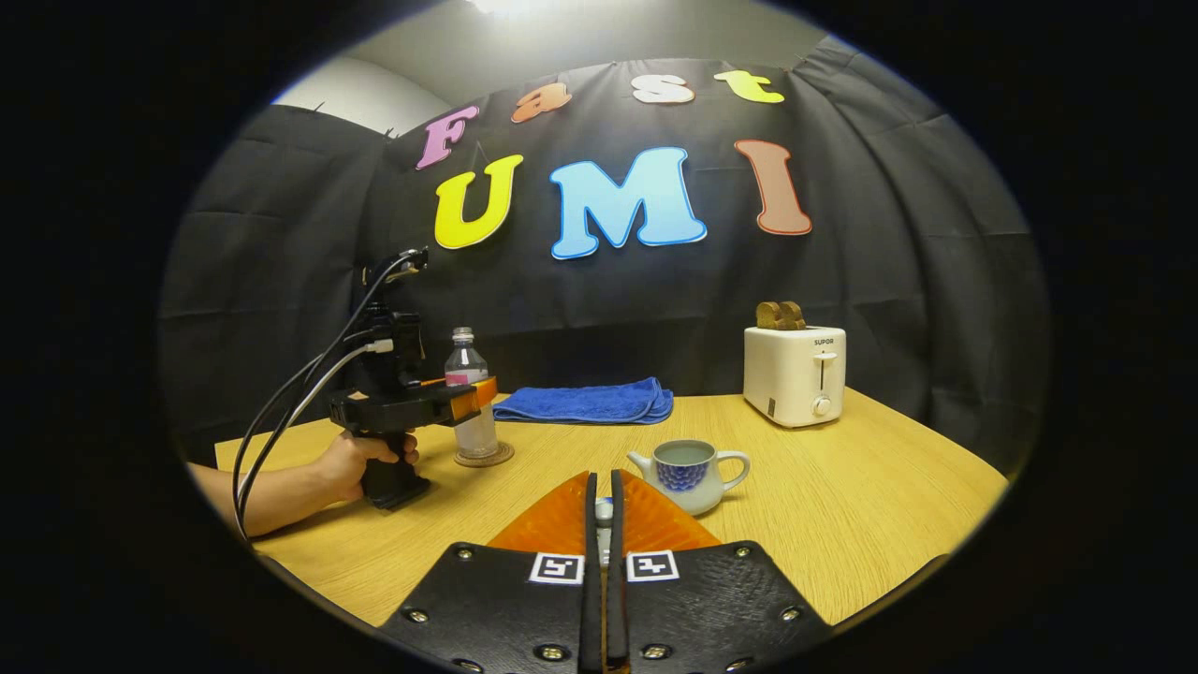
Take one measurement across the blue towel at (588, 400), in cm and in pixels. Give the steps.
Real size ≈ 34.0 cm
Edges: (504, 400), (672, 400)
Size in pixels = 672 - 504 = 168 px
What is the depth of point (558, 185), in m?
0.654
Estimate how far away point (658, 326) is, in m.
0.635
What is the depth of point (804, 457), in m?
0.283
